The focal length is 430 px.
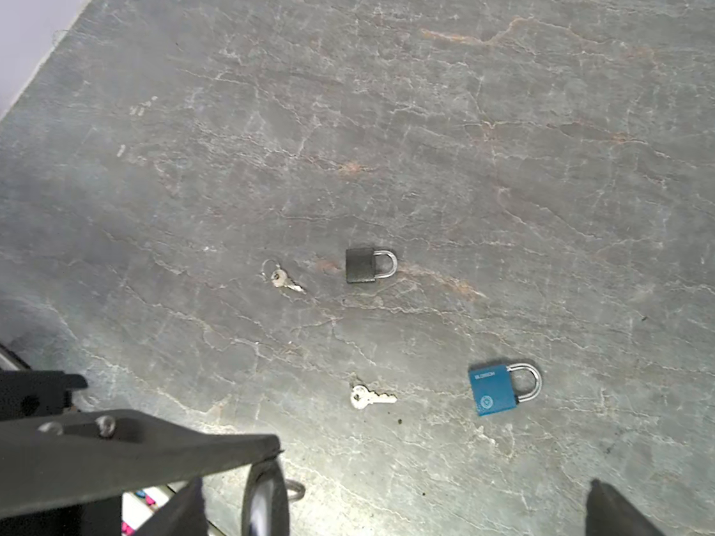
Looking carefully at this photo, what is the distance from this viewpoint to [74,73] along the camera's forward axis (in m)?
0.56

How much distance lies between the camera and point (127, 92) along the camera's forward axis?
1.759ft

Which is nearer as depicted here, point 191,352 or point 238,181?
point 191,352

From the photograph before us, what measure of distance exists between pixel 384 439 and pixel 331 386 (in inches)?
2.69

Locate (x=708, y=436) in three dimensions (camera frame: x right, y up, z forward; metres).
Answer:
(0.300, -0.134, 0.342)

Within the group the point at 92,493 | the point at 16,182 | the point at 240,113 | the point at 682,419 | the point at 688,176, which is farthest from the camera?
the point at 16,182

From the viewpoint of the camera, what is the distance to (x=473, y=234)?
417 mm

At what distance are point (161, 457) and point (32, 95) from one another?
609 mm

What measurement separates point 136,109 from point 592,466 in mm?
594

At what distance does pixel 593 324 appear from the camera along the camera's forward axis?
0.38 metres

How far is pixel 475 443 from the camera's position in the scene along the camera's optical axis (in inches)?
14.91

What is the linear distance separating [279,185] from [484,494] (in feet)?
1.13

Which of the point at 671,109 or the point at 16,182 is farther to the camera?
the point at 16,182

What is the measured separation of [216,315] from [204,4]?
36.0 cm

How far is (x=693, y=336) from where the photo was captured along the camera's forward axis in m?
0.36

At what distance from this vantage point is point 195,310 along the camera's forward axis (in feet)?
1.51

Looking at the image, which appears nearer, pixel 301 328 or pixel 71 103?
pixel 301 328

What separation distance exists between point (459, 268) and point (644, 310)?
0.17 m

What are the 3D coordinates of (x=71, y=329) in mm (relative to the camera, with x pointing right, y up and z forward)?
(-298, -61, 484)

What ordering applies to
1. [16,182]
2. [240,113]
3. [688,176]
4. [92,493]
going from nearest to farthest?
[92,493] < [688,176] < [240,113] < [16,182]

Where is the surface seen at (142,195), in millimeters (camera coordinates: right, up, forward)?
(-237, 76, 502)

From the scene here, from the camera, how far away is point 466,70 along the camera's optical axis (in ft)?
1.49

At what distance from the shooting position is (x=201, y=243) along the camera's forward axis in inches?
18.68
